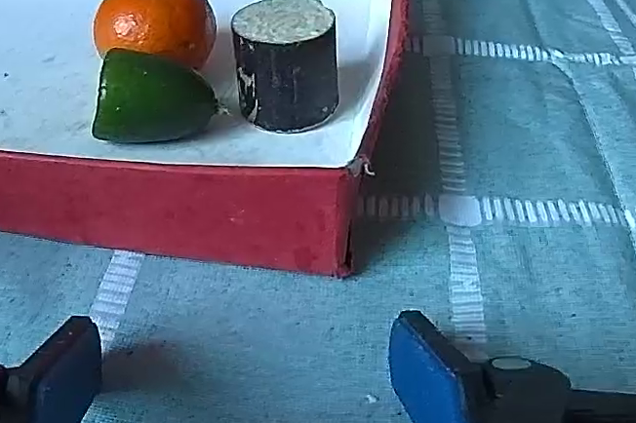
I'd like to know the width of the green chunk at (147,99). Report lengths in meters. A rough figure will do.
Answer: 0.03 meters
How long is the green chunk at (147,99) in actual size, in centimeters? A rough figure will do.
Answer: 4 centimeters
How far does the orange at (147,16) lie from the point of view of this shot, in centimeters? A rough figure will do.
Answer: 25 centimeters
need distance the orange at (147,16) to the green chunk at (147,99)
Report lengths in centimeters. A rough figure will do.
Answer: 4 centimeters
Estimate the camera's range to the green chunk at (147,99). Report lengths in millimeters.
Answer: 226 millimeters
